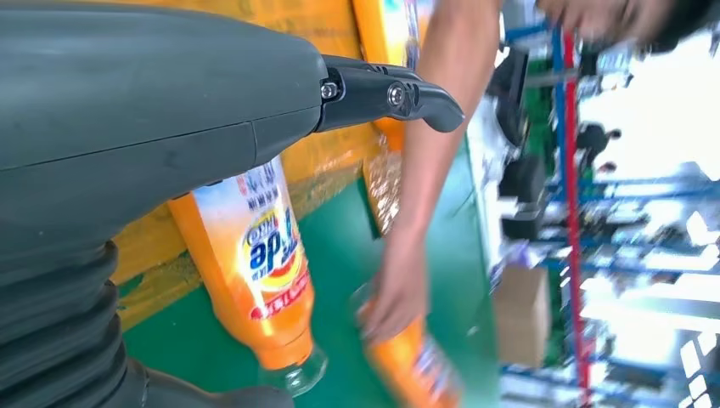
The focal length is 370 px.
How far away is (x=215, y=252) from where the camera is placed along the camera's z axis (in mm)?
250

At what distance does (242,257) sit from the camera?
0.255 metres
